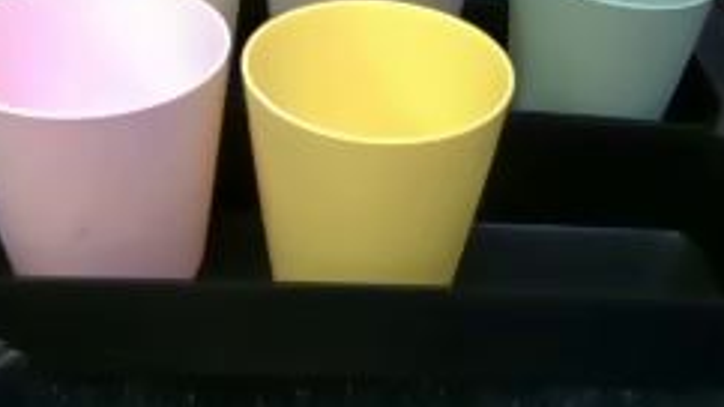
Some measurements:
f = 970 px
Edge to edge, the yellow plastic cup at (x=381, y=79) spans 6.2 cm.
